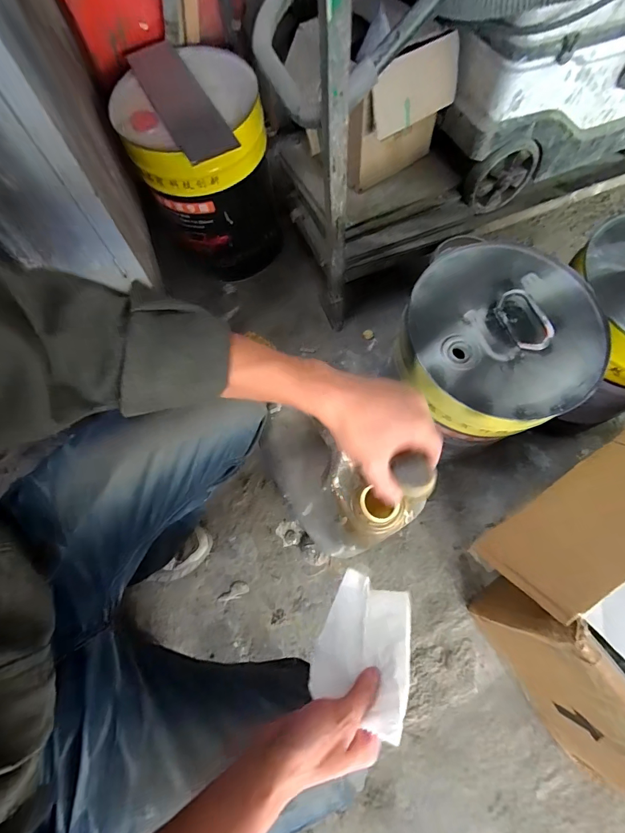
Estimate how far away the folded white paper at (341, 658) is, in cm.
36.0
